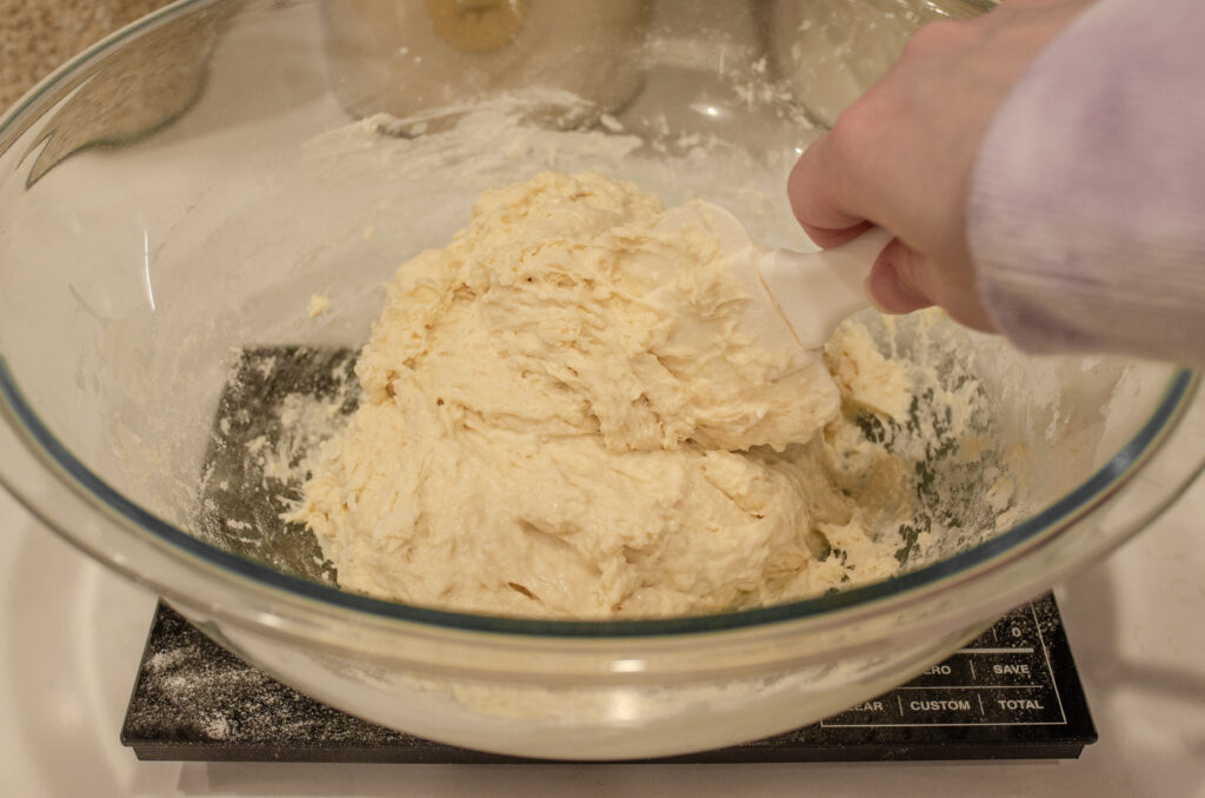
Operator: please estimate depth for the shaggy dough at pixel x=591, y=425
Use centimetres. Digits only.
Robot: 28.1
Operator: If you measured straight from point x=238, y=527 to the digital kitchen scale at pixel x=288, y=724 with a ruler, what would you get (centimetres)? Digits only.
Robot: 6.0
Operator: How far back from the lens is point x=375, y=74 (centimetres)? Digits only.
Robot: 34.0
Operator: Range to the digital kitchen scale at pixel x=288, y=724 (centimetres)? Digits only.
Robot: 24.8
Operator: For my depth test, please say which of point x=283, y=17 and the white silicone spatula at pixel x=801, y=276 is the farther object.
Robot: point x=283, y=17
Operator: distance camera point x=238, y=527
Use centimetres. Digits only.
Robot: 28.6
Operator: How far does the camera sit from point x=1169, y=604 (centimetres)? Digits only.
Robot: 28.6
